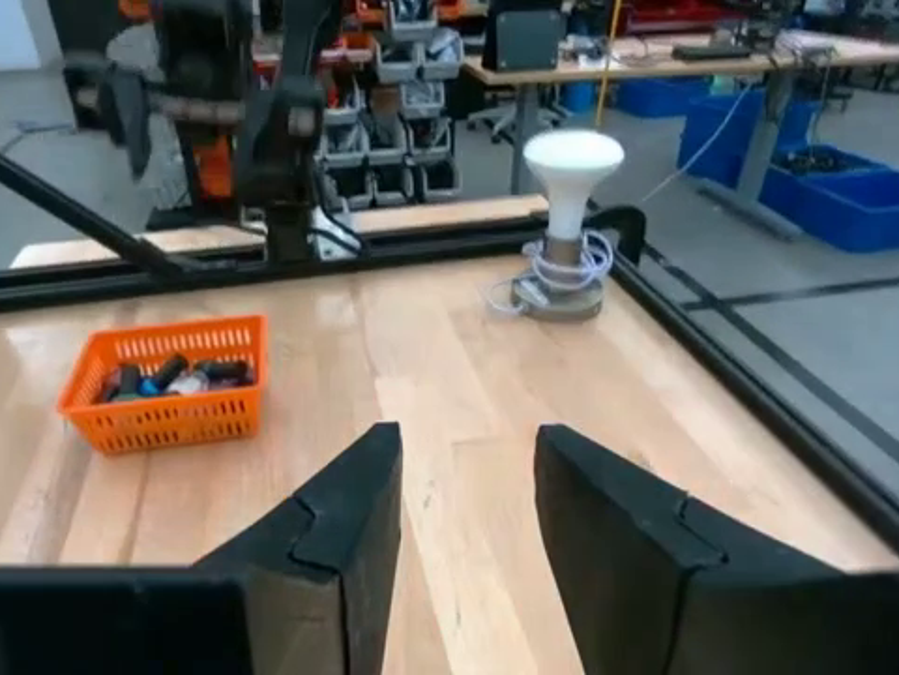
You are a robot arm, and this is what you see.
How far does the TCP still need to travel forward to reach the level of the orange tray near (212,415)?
32.2 centimeters
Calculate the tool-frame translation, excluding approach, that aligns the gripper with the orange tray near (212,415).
Left by 16.1 centimeters and down by 16.5 centimeters
